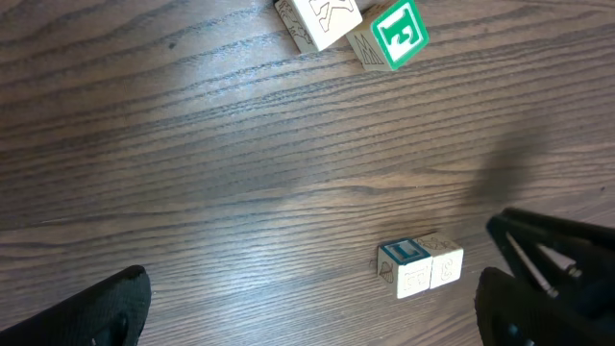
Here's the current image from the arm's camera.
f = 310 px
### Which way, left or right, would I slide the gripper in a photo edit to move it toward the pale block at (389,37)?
Right

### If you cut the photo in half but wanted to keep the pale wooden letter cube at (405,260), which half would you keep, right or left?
Right

